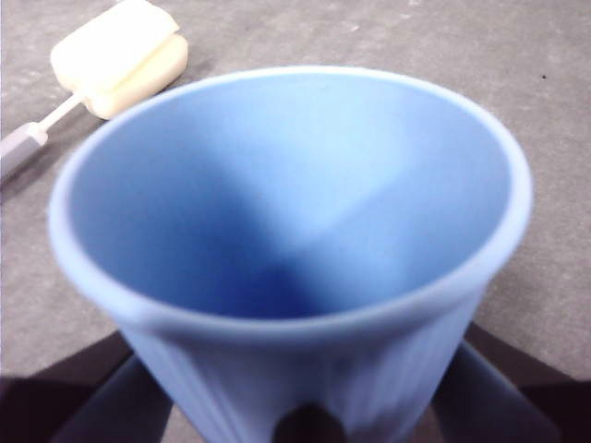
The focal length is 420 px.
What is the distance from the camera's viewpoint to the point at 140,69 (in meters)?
0.270

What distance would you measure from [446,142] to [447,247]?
0.90 inches

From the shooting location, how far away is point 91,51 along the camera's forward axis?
25.7 cm

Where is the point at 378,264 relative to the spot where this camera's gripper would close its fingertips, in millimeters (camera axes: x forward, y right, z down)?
(-15, 22, -13)

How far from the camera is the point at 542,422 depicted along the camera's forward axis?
0.185ft

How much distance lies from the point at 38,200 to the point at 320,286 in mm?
188

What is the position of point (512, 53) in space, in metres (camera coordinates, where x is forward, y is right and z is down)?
(0.291, 0.146, -0.116)

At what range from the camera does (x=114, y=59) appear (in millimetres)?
258

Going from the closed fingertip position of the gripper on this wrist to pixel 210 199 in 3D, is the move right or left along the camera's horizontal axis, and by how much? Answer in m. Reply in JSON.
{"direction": "left", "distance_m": 0.024}

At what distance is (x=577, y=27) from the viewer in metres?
0.309

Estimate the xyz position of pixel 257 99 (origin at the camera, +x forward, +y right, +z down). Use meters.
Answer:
(0.105, -0.012, -0.031)

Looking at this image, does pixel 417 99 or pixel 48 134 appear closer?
pixel 417 99

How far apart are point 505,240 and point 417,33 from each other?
30.7cm

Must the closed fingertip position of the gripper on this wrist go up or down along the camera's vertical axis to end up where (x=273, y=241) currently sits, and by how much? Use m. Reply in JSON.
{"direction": "up", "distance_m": 0.019}

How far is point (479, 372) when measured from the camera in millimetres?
79

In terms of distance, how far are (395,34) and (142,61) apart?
18.8 centimetres

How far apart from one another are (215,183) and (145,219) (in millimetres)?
22

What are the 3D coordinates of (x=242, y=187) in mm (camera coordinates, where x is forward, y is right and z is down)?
(115, -17, -9)

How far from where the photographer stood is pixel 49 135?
27.5cm

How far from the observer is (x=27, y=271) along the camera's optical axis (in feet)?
0.664

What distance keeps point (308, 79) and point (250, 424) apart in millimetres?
77

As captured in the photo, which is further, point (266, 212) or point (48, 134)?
point (48, 134)

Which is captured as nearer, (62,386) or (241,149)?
(62,386)

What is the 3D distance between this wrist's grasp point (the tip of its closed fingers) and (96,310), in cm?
10.5

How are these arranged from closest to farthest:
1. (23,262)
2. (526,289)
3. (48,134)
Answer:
(526,289)
(23,262)
(48,134)

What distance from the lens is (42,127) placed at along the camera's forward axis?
10.15 inches

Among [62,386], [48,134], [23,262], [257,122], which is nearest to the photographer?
[62,386]
